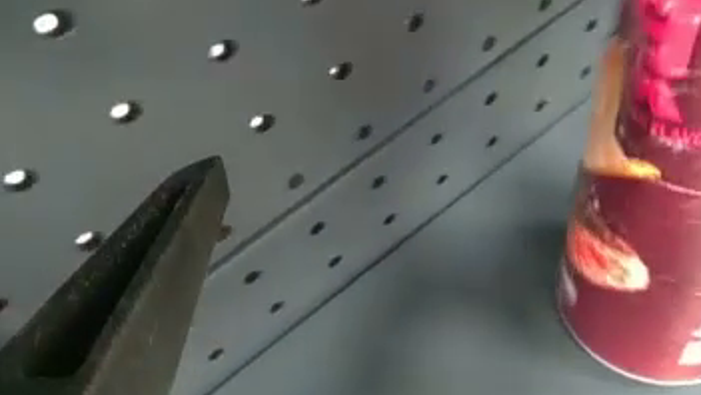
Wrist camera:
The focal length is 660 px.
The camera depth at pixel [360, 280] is 23.5 centimeters.
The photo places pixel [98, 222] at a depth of 15.3 centimeters.
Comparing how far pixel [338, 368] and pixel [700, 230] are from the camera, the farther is pixel [338, 368].
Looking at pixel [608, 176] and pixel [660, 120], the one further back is pixel [608, 176].
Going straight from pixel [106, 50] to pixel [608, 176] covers 10.9 centimeters.
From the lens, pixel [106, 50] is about 13.2 centimeters away.
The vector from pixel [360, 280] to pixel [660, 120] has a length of 13.2 centimeters.
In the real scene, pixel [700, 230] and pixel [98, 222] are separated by 13.4 centimeters, point to point.
